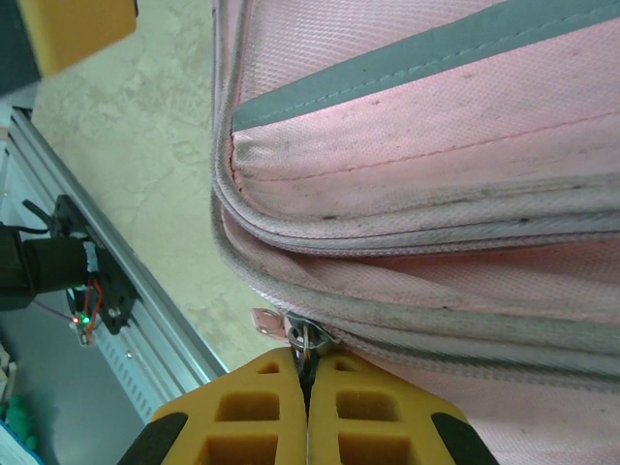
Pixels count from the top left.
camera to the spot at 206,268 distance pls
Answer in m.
0.344
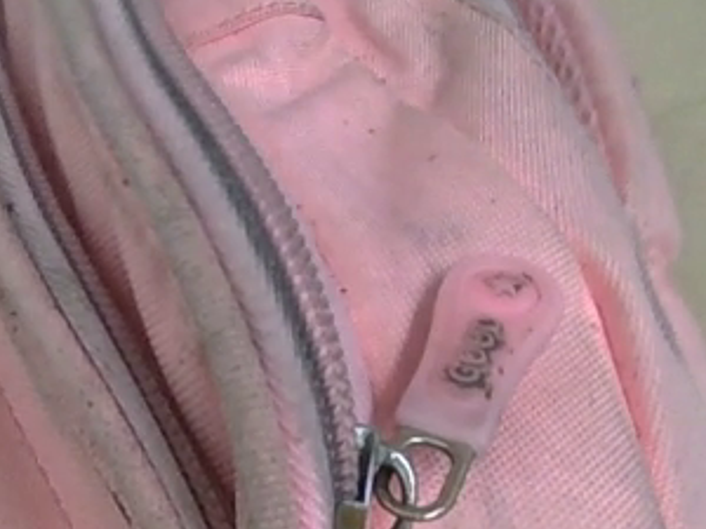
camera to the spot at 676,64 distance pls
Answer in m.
0.307
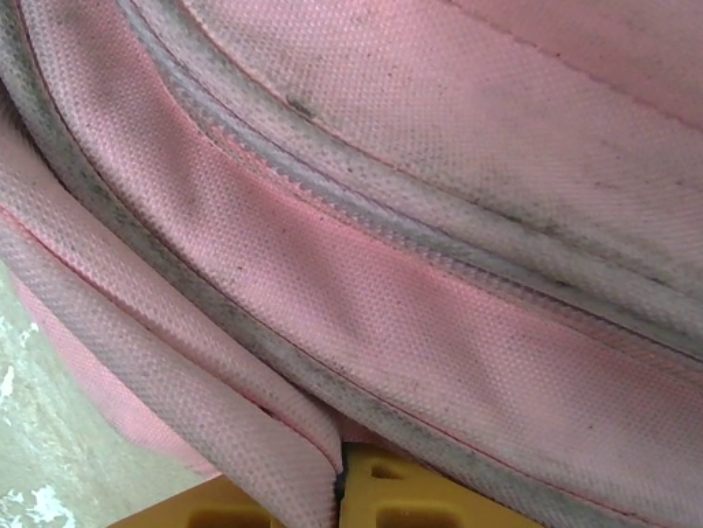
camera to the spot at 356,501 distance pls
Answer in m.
0.071
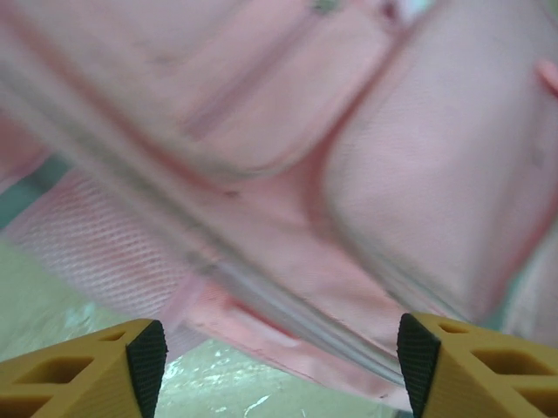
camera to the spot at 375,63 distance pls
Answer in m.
0.159
